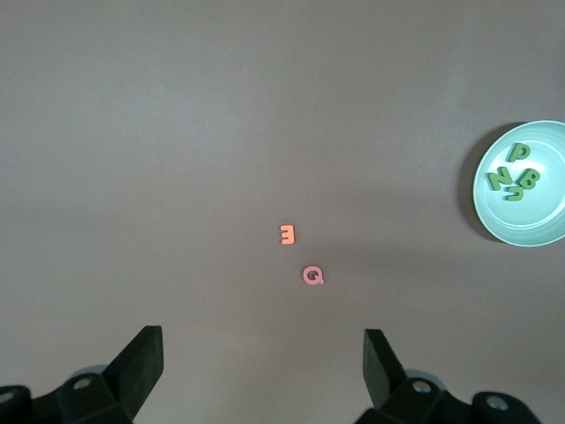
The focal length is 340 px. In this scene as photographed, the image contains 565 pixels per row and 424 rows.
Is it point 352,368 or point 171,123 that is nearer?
point 171,123

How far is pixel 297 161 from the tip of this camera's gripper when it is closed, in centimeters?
41.6

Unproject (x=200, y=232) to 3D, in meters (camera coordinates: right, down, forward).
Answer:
(-0.141, 0.028, 0.573)

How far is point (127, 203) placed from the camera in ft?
1.852

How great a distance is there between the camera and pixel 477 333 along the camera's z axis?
0.604m

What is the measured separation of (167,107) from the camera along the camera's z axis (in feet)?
1.760

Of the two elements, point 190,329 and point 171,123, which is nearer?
point 171,123

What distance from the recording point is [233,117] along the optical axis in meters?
0.539

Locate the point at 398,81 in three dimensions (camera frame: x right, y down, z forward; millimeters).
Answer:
(176, -208, 528)

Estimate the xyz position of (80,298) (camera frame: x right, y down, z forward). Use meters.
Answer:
(-0.358, 0.144, 0.594)

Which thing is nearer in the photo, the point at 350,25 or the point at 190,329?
the point at 350,25

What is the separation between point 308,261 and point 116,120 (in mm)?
385

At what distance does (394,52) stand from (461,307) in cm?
44.1

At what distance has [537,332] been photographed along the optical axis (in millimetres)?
603

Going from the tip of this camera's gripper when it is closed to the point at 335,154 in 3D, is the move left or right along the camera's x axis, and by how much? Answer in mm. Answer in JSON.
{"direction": "right", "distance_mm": 91}

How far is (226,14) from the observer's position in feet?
1.680

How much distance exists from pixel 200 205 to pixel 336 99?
27.6 centimetres

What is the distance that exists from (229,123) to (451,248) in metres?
0.423

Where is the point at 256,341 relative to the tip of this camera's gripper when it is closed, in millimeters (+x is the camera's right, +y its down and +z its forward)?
(-41, 161, 444)

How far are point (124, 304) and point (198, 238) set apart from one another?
0.588 feet

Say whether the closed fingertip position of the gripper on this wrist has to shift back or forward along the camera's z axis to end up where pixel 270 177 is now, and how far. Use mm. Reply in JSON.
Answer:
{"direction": "forward", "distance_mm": 391}

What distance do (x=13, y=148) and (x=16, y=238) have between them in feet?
0.495

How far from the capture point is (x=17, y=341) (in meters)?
0.610

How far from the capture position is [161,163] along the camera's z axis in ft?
1.812

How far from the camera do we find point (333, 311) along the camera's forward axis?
0.597m
